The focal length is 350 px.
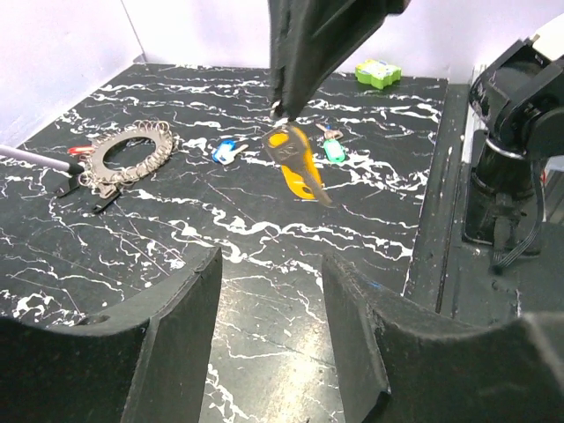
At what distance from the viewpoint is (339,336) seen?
0.358 ft

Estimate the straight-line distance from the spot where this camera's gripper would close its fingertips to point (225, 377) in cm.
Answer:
20.0

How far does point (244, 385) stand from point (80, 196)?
376 mm

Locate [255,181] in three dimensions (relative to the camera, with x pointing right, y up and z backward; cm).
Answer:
(-2.8, 4.5, -47.0)

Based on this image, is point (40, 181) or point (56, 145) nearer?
point (40, 181)

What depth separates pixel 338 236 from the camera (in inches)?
15.22

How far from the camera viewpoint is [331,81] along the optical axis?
2.055 ft

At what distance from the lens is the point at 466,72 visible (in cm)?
58.8

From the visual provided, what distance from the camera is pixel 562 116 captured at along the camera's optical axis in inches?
11.33

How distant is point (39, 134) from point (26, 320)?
435 millimetres

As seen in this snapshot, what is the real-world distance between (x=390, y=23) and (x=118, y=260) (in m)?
0.561

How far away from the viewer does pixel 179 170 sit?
51.3 cm

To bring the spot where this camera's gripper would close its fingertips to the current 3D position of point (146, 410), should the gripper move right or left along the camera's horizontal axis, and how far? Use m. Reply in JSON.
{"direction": "left", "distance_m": 0.024}

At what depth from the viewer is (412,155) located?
46.0 centimetres

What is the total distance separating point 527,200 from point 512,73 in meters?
0.146

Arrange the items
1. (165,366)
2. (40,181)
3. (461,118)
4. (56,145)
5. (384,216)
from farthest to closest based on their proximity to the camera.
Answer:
(56,145), (40,181), (461,118), (384,216), (165,366)

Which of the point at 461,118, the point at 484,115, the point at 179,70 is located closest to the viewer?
the point at 484,115

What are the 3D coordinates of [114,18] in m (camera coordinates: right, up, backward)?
(-0.363, 0.442, -0.767)

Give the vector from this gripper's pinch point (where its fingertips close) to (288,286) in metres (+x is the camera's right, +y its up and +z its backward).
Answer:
(0.015, -0.056, -0.203)

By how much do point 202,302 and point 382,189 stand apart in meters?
0.360

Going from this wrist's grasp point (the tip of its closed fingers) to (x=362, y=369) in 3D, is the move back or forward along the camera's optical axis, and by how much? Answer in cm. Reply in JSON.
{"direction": "back", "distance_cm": 6.8}

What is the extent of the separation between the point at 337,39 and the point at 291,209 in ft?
0.869

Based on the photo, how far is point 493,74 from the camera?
1.047 ft

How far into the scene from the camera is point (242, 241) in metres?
0.402

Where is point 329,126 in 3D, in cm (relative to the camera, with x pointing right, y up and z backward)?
(8.3, 13.6, -53.3)

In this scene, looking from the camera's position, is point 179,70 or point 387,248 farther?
point 179,70

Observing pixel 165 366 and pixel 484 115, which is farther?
pixel 484 115
